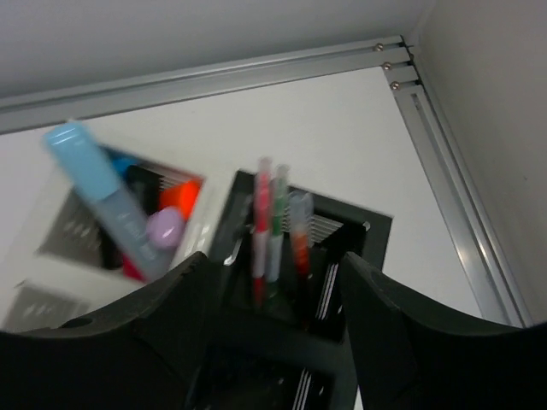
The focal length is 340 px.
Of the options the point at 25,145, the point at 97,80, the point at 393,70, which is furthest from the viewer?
the point at 393,70

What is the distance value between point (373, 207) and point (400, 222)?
3.3cm

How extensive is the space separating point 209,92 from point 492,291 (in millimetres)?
392

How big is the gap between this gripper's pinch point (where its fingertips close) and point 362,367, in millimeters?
58

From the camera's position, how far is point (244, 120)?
14.59 inches

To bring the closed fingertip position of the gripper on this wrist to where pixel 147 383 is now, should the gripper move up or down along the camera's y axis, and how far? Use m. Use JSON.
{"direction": "down", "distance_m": 0.018}

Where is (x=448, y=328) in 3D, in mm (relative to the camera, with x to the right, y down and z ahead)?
(33, 24, 65)

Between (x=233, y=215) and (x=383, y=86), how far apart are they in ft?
0.959

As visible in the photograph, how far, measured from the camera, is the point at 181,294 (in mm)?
104

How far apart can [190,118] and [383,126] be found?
22.0 centimetres

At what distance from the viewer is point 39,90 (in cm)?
37.9

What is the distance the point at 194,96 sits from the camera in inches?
15.43

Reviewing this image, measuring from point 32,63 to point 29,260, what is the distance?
0.269m

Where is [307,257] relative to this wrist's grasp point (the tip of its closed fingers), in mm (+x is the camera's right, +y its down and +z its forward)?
(22, 11, 84)

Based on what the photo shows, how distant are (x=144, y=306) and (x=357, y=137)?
1.108 ft

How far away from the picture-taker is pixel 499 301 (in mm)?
364

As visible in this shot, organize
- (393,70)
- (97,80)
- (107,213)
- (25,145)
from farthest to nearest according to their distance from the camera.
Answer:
1. (393,70)
2. (97,80)
3. (25,145)
4. (107,213)

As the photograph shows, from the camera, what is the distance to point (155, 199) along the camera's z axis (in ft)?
0.728

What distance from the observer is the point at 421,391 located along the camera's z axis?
0.066m

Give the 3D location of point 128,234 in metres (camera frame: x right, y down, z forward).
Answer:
(-0.095, 0.017, 0.214)

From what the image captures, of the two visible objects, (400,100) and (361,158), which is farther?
(400,100)

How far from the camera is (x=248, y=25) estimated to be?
38.2 centimetres

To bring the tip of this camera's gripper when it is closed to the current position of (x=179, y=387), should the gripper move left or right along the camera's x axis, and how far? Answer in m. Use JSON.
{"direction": "left", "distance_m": 0.028}

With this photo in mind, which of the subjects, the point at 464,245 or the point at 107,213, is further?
the point at 464,245

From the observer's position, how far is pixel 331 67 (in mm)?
423

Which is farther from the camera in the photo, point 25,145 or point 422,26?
point 422,26

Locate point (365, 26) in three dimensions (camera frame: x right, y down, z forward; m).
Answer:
(0.115, -0.237, 0.437)
